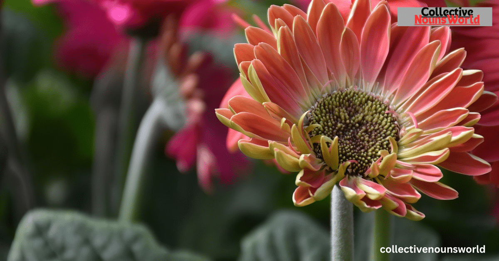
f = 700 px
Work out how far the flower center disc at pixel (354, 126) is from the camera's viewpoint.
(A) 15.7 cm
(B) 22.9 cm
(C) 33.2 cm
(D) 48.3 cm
B
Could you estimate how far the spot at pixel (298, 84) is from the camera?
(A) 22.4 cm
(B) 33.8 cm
A
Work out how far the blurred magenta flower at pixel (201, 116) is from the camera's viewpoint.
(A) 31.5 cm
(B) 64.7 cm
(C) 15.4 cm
A
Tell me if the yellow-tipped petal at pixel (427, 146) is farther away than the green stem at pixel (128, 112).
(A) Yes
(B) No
B
